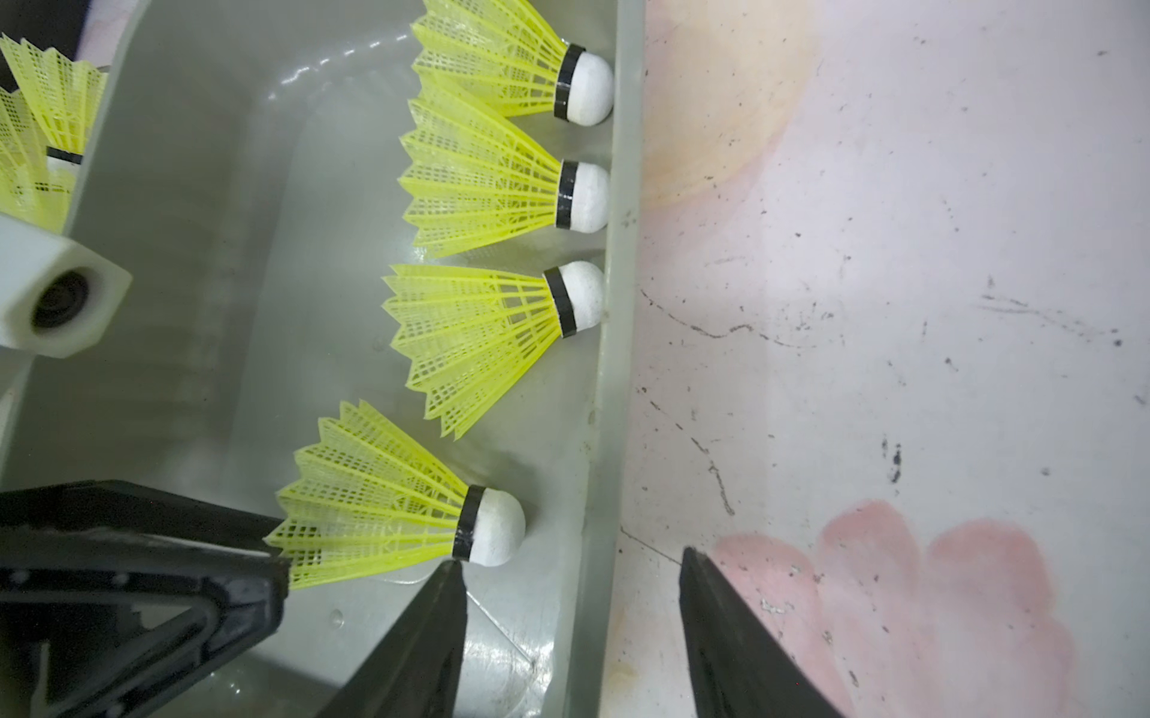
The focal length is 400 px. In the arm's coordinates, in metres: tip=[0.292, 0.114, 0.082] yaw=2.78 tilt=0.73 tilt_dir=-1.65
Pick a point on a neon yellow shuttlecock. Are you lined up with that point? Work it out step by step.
Neon yellow shuttlecock: pixel (381, 510)
Where the gripper would land, going straight down: (576, 574)
Offset right in the image ≈ -0.075 m
Offset up in the image ≈ 0.009 m
Image right, in the arm's axes = (cos(yaw), sin(yaw)) = (cos(2.78), sin(2.78)) = (-0.935, 0.354)
Image up, in the arm's axes = (-sin(yaw), cos(yaw)) = (-0.354, -0.935)
Move = offset right × image right + offset up × image up = -0.075 × (-0.935, 0.354) + 0.009 × (-0.354, -0.935) = (0.067, -0.035) m
New position = tip + move = (0.292, 0.114) + (0.067, -0.035) = (0.359, 0.079) m
Length of the move = √(0.067² + (-0.035)²) = 0.076 m
Lined up (within 0.02 m)? 0.076 ≥ 0.02, so no
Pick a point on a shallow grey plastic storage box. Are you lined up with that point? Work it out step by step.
Shallow grey plastic storage box: pixel (241, 198)
Where the gripper would land, going straight down: (576, 574)
Offset right in the image ≈ -0.212 m
Offset up in the image ≈ 0.162 m
Image right, in the arm's axes = (cos(yaw), sin(yaw)) = (cos(2.78), sin(2.78)) = (-0.935, 0.354)
Image up, in the arm's axes = (-sin(yaw), cos(yaw)) = (-0.354, -0.935)
Move = offset right × image right + offset up × image up = -0.212 × (-0.935, 0.354) + 0.162 × (-0.354, -0.935) = (0.141, -0.227) m
New position = tip + move = (0.292, 0.114) + (0.141, -0.227) = (0.433, -0.113) m
Length of the move = √(0.141² + (-0.227)²) = 0.267 m
Lined up (within 0.02 m)? 0.267 ≥ 0.02, so no
